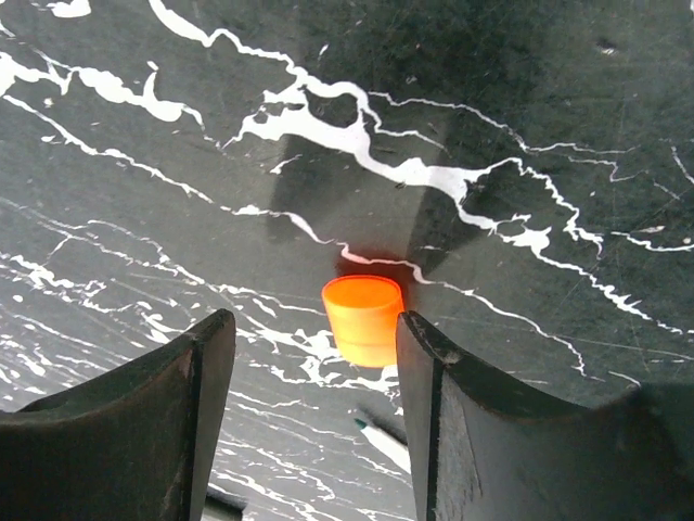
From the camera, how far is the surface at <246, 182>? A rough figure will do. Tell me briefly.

The depth of the surface at <246, 182> is 14 centimeters.

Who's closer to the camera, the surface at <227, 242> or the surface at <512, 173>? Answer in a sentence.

Of the surface at <227, 242> and the surface at <512, 173>, nearest the camera position is the surface at <512, 173>.

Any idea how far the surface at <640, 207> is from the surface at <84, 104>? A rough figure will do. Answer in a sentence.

The direct distance between the surface at <640, 207> and the surface at <84, 104> works out to 15 centimeters.

